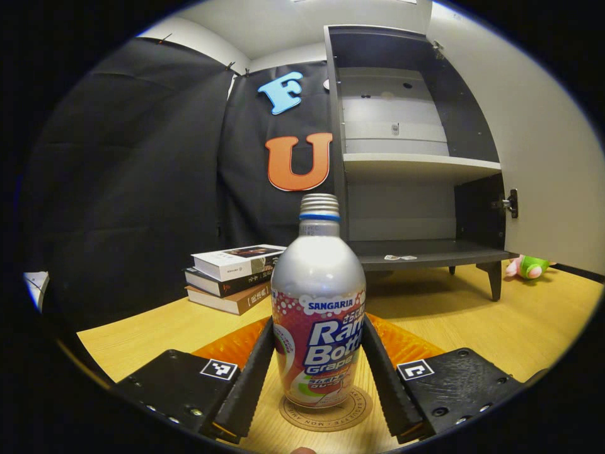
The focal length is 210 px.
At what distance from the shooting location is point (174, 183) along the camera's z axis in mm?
677

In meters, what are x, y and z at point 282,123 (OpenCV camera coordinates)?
(-0.109, -0.546, 0.829)

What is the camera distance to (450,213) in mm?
472

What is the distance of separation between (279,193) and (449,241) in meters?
0.637

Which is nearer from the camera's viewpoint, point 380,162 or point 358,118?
point 380,162

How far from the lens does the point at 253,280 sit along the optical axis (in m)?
0.438

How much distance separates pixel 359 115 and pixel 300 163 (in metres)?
0.323

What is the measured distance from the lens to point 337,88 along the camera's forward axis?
1.066 feet

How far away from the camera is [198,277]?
407mm

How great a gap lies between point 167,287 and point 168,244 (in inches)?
7.45

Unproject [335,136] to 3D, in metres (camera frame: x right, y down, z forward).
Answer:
(0.054, -0.179, 0.315)

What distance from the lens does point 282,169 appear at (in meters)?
0.795

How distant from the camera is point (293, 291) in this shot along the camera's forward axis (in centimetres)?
9.6

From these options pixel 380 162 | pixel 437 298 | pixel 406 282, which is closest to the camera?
pixel 380 162

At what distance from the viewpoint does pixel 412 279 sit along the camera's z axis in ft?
1.627

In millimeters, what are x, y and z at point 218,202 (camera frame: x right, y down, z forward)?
(-385, -125, 864)

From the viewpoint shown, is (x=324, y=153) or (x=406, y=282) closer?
(x=406, y=282)

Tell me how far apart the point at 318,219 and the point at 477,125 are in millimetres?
504

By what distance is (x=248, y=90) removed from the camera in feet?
2.948

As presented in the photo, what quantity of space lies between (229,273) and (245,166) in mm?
618

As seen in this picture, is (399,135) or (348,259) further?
(399,135)

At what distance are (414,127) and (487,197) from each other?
357 millimetres

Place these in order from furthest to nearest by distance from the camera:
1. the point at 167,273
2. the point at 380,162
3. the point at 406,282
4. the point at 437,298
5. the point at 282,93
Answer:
the point at 282,93 > the point at 167,273 > the point at 406,282 > the point at 437,298 > the point at 380,162
